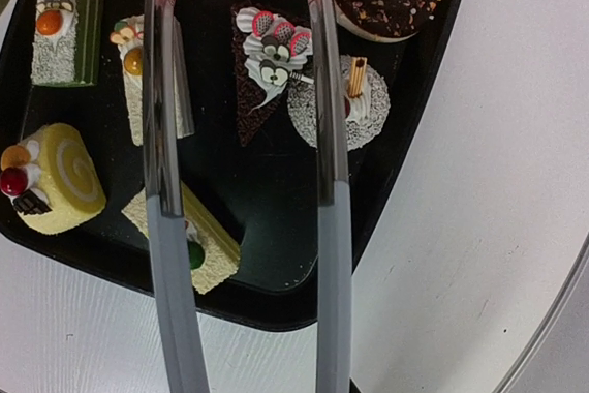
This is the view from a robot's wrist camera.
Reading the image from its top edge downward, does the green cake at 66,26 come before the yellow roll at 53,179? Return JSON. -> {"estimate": "yes"}
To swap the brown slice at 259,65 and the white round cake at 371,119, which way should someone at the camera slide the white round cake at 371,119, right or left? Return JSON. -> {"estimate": "left"}
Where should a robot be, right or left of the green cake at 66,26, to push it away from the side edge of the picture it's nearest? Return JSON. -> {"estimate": "left"}
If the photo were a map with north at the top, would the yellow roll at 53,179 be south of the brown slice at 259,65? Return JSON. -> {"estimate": "yes"}
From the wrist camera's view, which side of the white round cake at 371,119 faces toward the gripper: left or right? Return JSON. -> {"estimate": "left"}
